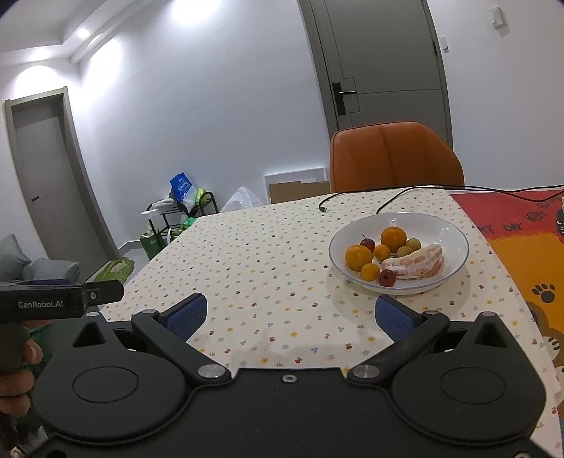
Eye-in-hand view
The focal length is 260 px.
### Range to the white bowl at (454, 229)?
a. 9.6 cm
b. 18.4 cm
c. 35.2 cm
c

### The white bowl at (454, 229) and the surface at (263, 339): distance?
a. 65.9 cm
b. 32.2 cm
b

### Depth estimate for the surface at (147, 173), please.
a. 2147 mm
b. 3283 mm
a

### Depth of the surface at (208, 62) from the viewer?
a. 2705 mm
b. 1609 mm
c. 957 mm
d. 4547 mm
b

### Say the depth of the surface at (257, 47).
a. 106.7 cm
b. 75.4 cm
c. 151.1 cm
c

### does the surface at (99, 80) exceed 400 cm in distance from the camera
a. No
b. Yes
a

